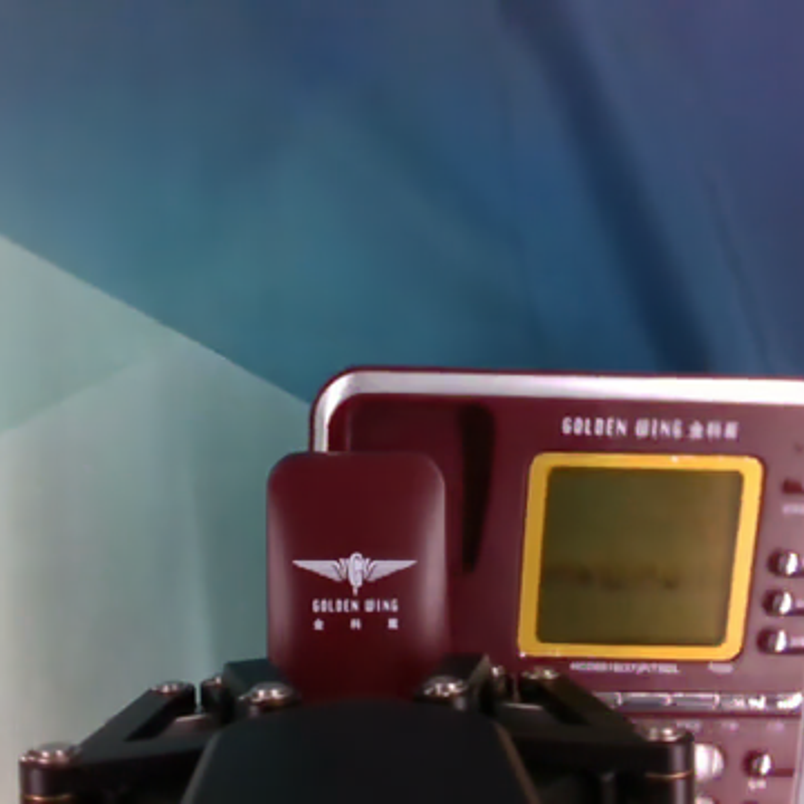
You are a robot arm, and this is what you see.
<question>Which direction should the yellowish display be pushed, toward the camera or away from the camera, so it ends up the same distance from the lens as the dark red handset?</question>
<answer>toward the camera</answer>
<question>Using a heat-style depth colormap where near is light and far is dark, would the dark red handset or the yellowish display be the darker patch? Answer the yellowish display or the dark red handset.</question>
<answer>the yellowish display</answer>
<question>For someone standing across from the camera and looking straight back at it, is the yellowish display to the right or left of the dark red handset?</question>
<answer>left</answer>
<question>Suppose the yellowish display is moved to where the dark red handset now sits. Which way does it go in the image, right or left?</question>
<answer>left</answer>
